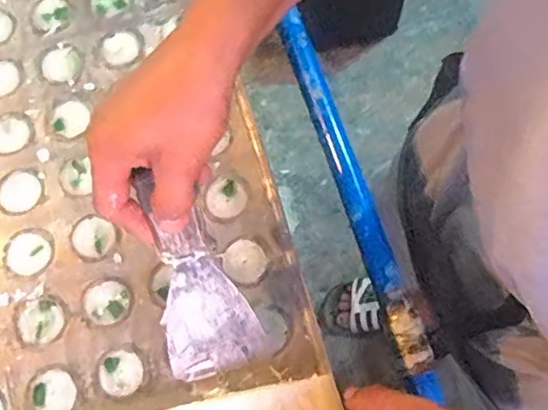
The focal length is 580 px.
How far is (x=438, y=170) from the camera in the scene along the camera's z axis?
541 mm

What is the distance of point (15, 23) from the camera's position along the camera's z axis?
55.5 centimetres

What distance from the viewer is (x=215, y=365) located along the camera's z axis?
1.458 feet

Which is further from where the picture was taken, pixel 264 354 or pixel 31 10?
pixel 31 10

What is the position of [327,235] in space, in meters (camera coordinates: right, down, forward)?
(0.124, 0.072, 1.361)

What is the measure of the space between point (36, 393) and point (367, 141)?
3.747 feet

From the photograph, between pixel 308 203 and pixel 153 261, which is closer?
pixel 153 261

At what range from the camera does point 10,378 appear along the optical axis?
453 millimetres

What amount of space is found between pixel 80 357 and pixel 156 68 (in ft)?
0.794

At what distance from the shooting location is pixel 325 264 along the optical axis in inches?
52.28

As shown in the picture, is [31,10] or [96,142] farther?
[31,10]

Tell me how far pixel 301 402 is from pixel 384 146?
1108 mm

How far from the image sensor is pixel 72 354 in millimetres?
457

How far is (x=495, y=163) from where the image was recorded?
1.169ft

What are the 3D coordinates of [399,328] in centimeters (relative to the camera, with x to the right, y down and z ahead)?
(9.9, 9.7, 45.9)

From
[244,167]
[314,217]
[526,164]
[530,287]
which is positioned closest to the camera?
[526,164]

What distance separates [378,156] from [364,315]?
0.407 m

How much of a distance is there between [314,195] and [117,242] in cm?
94.8

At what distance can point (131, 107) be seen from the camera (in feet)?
1.150

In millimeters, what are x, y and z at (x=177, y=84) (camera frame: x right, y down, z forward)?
(-57, -71, 344)

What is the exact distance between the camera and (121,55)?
541mm

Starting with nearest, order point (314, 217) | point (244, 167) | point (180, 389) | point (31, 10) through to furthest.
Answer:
1. point (180, 389)
2. point (244, 167)
3. point (31, 10)
4. point (314, 217)

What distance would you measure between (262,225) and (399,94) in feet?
3.665
